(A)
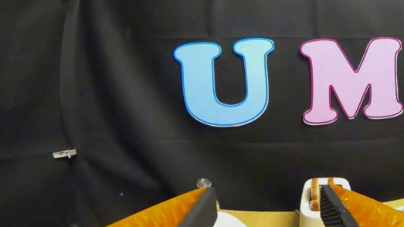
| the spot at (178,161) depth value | 85.8 cm |
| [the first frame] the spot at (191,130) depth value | 83.3 cm |
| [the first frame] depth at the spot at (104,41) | 86.9 cm |
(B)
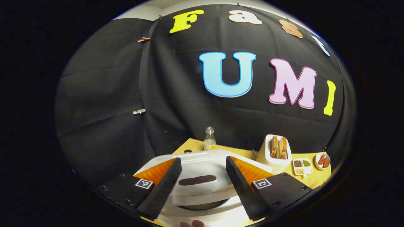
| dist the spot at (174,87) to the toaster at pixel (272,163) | 70.7 cm |
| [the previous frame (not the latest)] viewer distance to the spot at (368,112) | 67.0 cm |
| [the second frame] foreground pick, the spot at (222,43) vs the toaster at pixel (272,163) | the toaster at pixel (272,163) |
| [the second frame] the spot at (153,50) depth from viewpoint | 58.1 cm |
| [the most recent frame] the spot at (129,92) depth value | 61.9 cm |
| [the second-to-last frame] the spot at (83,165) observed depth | 95.8 cm |
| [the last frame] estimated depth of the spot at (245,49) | 41.5 cm |
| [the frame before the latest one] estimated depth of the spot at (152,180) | 91.5 cm |
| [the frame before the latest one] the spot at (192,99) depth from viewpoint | 81.7 cm |
